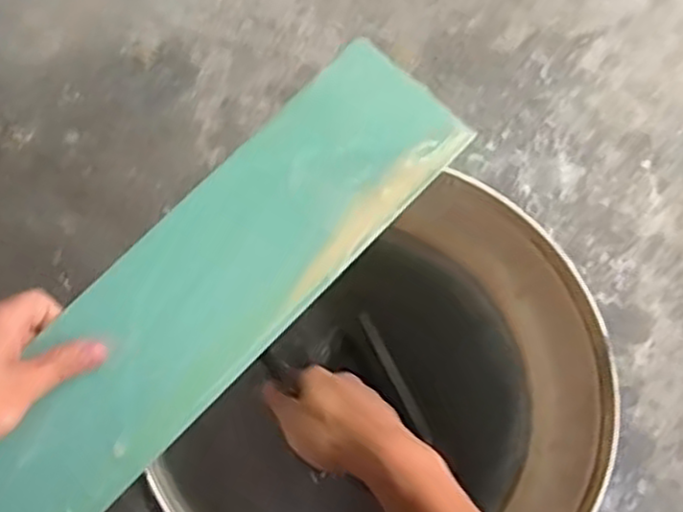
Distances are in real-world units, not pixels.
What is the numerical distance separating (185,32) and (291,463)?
57.4cm

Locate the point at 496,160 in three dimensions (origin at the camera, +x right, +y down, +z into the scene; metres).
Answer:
(0.176, -0.112, 0.926)

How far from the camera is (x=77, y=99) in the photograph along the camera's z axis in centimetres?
85.1

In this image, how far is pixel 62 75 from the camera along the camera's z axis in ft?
2.81

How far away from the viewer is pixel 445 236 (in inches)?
23.02

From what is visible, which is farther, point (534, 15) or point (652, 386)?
point (534, 15)

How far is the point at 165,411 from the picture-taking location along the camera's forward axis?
0.42 meters

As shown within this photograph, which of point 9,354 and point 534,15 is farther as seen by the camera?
point 534,15

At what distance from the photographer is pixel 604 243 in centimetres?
92.1

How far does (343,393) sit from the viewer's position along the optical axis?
48.9 centimetres

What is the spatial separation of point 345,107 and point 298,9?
0.49 meters

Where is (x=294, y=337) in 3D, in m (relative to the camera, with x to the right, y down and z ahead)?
(-0.040, 0.067, 0.596)

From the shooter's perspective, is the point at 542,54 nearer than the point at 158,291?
No

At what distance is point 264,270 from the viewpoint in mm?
459

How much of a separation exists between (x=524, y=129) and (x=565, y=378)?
47.9 cm

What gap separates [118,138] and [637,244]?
2.028ft

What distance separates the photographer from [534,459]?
552 mm

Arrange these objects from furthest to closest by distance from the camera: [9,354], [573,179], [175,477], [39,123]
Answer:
[573,179] → [39,123] → [175,477] → [9,354]

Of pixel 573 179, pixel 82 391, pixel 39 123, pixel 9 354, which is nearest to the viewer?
pixel 9 354

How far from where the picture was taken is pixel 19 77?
846 mm

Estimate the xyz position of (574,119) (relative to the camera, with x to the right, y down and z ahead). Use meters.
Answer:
(0.269, -0.161, 0.955)

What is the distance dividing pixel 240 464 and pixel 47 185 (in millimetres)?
435

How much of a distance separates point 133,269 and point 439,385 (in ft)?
0.91
